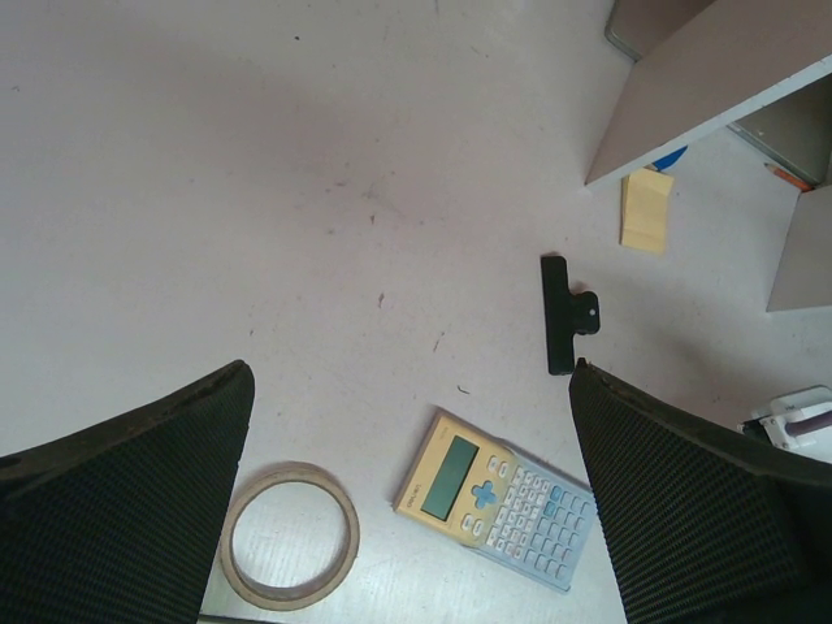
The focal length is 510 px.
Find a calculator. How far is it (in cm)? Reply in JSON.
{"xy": [472, 486], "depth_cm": 38.3}
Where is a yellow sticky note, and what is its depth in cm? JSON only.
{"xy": [645, 189], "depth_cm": 47.6}
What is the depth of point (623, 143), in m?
0.43
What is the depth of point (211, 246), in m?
0.35
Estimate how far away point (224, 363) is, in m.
0.35
